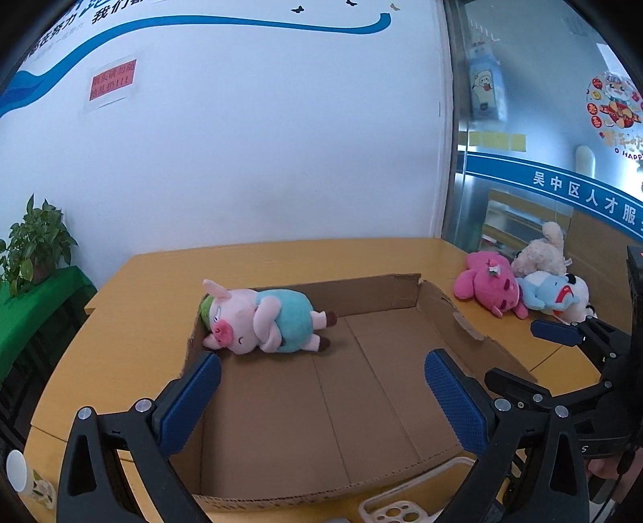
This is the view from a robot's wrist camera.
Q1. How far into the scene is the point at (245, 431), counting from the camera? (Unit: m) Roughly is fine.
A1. Maybe 0.25 metres.

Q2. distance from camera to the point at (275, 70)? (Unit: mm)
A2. Around 623 millimetres.

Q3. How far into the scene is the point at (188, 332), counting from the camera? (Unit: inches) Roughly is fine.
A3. About 17 inches.

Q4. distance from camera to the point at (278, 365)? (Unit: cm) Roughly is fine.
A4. That's 36 centimetres.

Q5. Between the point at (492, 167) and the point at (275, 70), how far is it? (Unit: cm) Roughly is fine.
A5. Looks like 93 centimetres.

